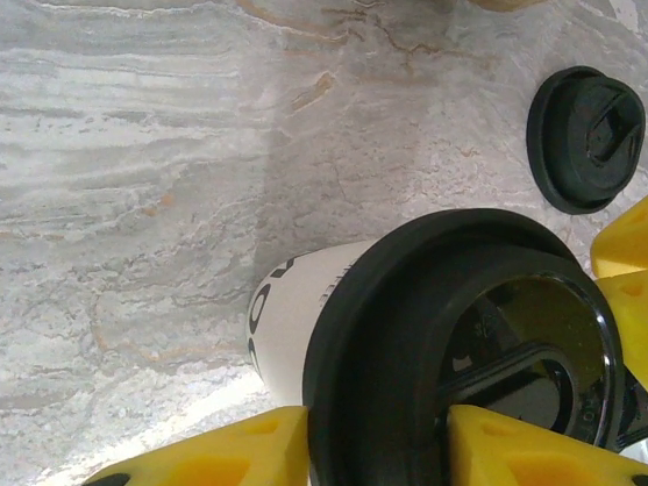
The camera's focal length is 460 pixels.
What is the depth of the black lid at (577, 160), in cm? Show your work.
Physical span: about 8.3 cm
Edges: (565, 212), (600, 72)
Span in pixels = sqrt((600 - 565)^2 + (212 - 72)^2) = 144 px
Distance from the camera = focal length * physical span / span in pixels = 460 * 8.3 / 144 = 26.5 cm
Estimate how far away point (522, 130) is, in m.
0.26
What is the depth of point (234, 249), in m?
0.19
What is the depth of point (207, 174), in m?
0.18
